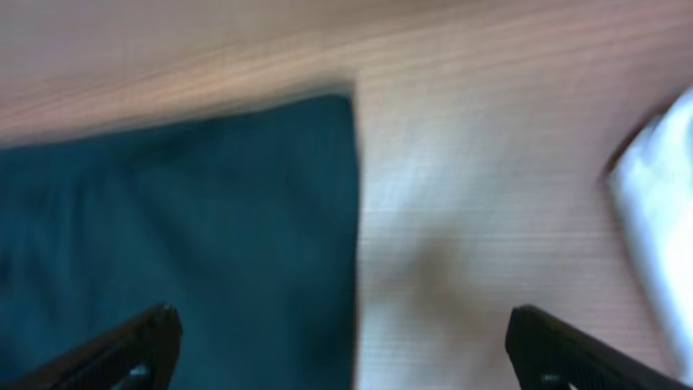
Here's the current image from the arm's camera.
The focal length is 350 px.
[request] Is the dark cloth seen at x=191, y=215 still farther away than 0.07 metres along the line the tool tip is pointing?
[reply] Yes.
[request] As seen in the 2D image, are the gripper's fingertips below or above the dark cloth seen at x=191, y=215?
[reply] Below.
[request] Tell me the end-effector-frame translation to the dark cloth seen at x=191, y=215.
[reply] Left by 0.12 metres; down by 0.05 metres; forward by 0.16 metres.
